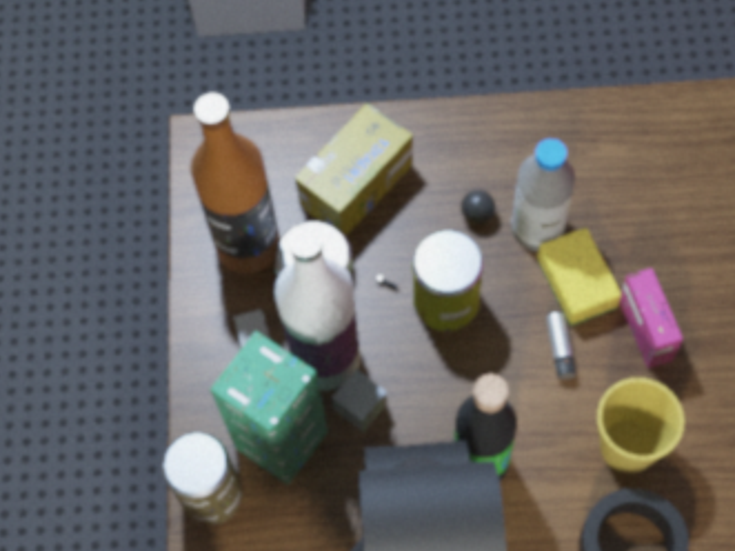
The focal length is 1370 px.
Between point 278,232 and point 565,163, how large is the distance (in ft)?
1.10

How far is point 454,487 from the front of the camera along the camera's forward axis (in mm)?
937

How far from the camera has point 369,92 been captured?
2.69m

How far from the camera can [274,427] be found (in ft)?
4.21

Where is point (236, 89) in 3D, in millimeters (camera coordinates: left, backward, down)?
(258, -2700, -366)

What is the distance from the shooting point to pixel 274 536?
143.3 centimetres

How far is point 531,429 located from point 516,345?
97 millimetres

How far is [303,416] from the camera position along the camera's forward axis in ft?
4.44

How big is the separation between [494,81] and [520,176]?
127.1 cm

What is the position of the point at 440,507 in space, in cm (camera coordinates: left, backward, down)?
(-4.9, -92.8, 15.7)

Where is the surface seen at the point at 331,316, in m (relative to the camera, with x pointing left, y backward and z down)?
(0.034, -1.322, 0.040)

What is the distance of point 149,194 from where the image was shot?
2614 mm

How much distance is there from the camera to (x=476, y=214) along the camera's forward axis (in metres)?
1.54

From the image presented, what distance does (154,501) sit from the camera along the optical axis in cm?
237.3

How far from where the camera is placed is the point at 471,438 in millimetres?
1313
